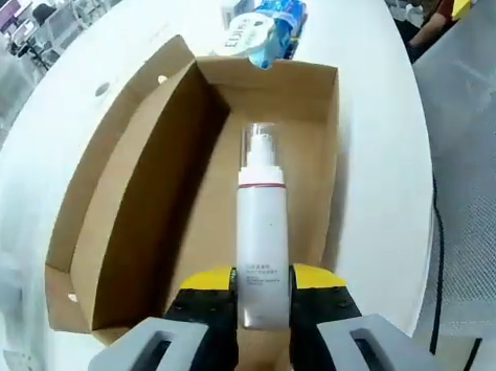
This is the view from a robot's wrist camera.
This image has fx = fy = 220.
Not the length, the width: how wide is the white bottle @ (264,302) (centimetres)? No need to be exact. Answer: around 3 centimetres
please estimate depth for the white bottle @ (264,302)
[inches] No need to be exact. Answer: around 4 inches
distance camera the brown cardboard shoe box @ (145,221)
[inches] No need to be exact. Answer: around 7 inches
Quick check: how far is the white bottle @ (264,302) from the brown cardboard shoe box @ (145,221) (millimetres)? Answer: around 137 millimetres
